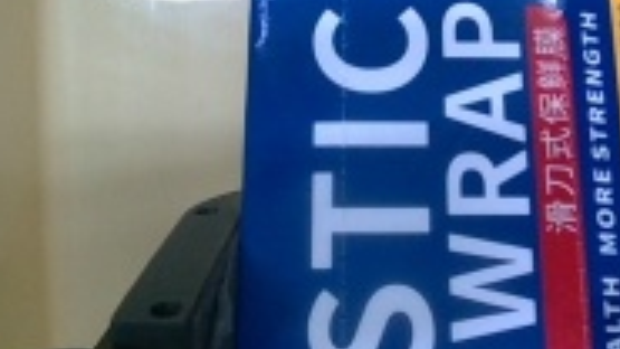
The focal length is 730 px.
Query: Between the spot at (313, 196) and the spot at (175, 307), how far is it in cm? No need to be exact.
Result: around 2 centimeters
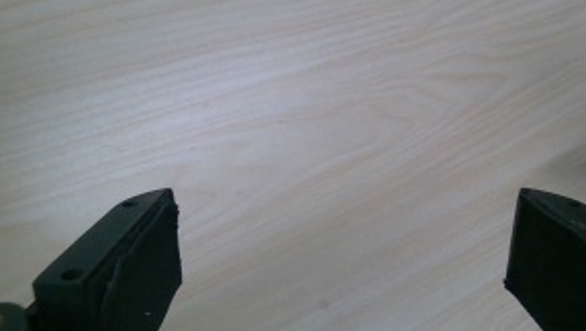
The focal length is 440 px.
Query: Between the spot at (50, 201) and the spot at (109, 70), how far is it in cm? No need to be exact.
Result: around 8 centimeters
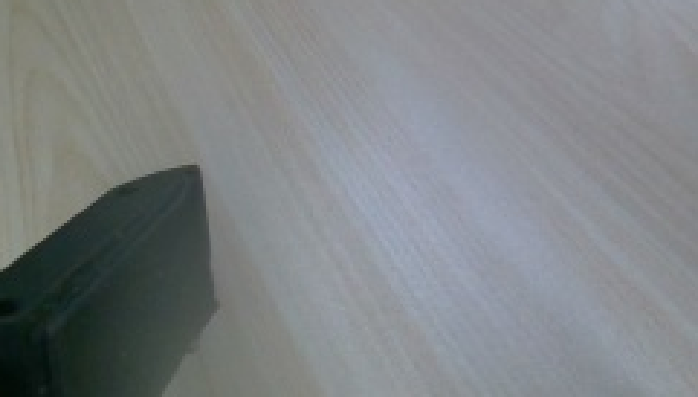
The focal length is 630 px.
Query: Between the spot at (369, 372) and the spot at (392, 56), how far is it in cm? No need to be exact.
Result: around 10 centimeters
